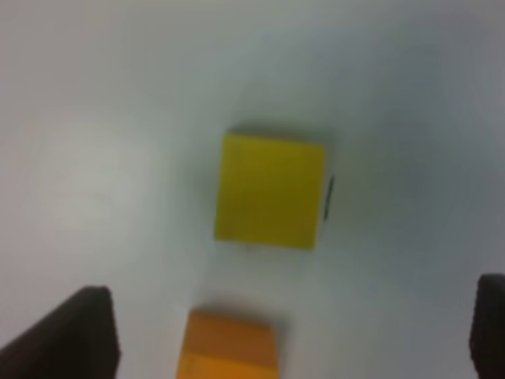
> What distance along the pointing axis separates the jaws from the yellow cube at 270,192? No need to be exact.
77 millimetres
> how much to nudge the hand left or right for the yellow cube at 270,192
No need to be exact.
left by 4 millimetres
